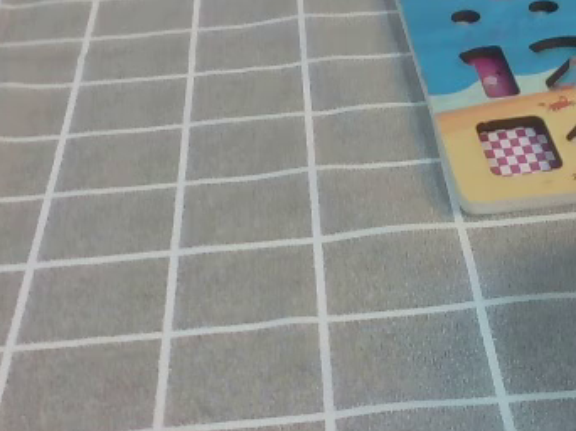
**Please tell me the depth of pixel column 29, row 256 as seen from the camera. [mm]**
The camera is 350 mm from pixel column 29, row 256.

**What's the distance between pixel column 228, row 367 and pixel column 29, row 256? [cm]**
Roughly 9.2 cm.

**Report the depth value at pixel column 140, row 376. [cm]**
I'd estimate 29.9 cm.

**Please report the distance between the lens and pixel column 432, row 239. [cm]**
Looks like 33.2 cm.

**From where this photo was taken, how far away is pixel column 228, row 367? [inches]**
About 11.7 in.

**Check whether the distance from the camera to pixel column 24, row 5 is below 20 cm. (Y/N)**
N

